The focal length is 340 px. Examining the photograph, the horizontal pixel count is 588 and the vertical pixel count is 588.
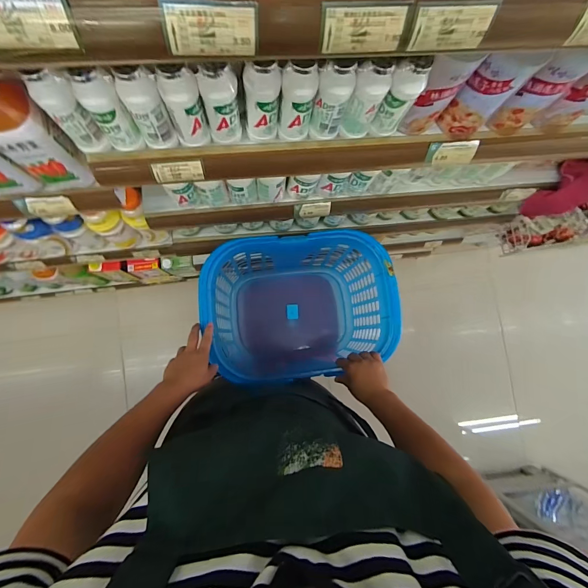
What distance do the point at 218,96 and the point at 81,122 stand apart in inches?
5.53

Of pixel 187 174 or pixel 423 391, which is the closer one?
pixel 187 174

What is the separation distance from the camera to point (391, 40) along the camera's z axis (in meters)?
0.252

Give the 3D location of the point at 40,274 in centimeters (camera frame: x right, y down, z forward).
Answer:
(-70.3, -5.5, 93.1)

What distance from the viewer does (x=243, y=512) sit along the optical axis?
0.246m

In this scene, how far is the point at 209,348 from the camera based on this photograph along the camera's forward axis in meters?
0.632

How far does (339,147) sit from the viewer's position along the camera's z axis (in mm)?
432

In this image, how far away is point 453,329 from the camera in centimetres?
165.7

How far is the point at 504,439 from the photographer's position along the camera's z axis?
1.539 meters

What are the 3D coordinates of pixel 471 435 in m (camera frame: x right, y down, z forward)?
(0.878, 0.701, 1.658)

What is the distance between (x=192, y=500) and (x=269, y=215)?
0.499m

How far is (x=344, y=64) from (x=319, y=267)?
0.644 metres

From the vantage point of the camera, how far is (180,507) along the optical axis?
0.241m

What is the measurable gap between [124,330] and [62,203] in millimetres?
912

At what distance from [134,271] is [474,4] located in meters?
0.995

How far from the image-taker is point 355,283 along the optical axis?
907mm

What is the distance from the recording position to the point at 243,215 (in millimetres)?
619

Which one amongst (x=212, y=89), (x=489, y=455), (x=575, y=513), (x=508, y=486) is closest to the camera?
(x=212, y=89)

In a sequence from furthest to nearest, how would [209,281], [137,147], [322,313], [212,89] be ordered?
[322,313], [209,281], [137,147], [212,89]

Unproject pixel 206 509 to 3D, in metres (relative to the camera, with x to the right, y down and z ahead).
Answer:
(-0.063, 0.157, 0.244)

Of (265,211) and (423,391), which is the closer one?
(265,211)

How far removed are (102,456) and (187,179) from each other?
1.154 ft

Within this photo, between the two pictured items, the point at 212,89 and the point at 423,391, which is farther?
the point at 423,391
